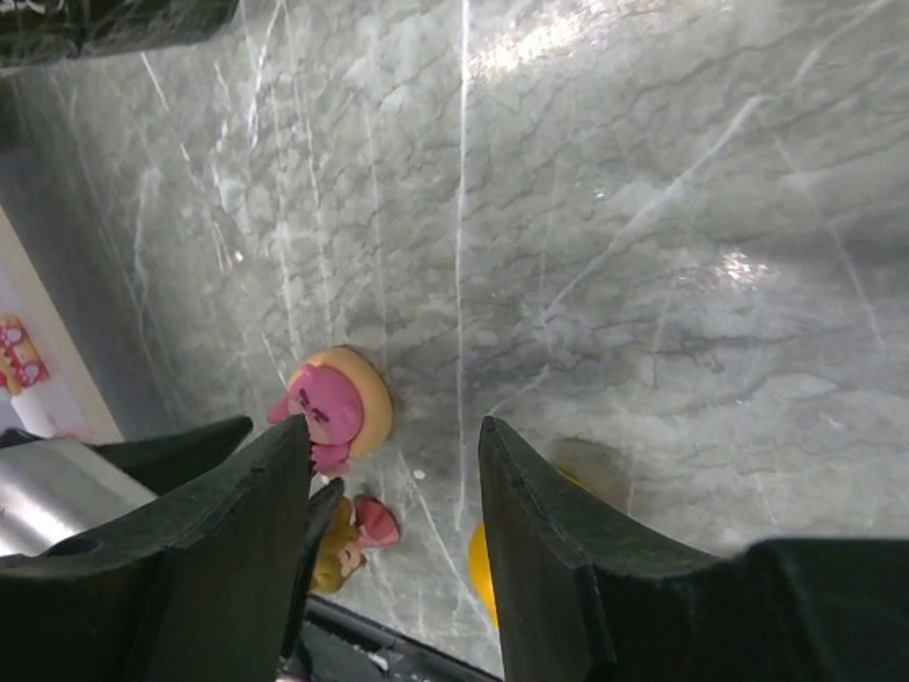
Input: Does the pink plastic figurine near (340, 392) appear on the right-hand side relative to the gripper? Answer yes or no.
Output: no
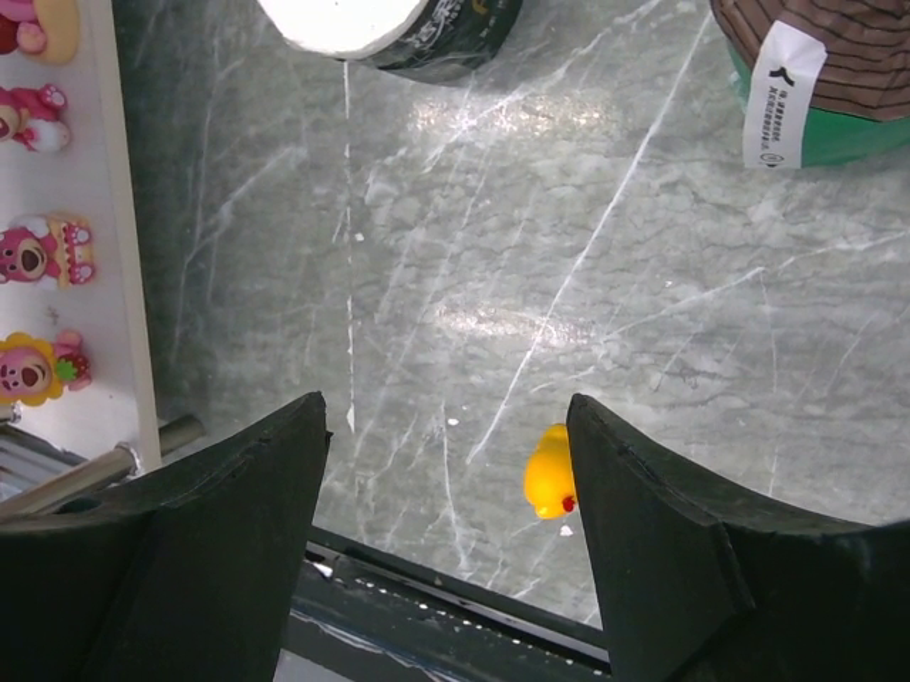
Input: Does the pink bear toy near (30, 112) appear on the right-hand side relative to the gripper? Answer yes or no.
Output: no
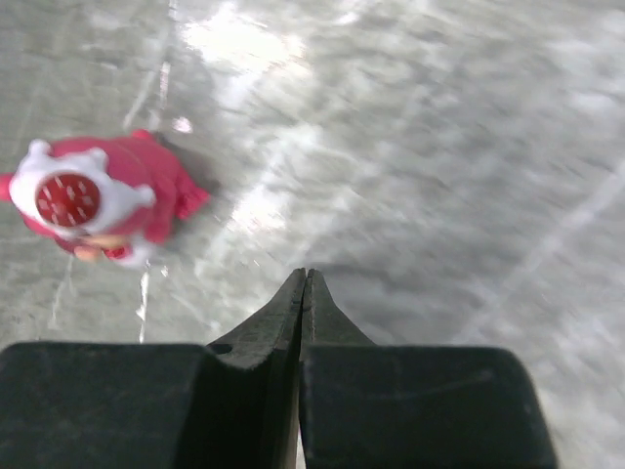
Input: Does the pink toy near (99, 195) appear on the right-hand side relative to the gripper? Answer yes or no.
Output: no
